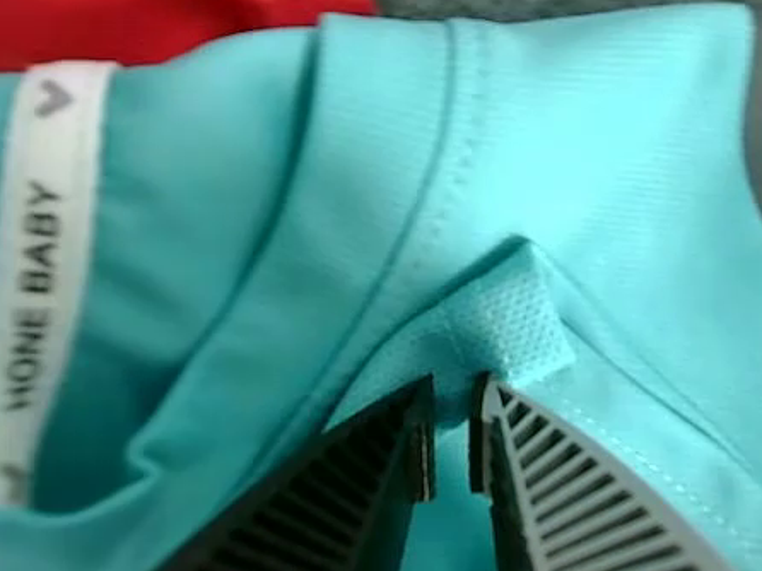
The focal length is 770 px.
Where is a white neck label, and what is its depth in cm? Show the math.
Position in the image: (38, 269)
Endpoints: (2, 506), (66, 64)
Span in the image = √((66 − 2)² + (506 − 64)²) = 447 px
Physical span ≈ 7.1 cm
Depth = focal length × physical span ÷ span in the image = 770 × 7.1 ÷ 447 = 12.2 cm
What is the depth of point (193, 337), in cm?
12.8
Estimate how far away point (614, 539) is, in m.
0.090
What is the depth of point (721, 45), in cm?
12.8
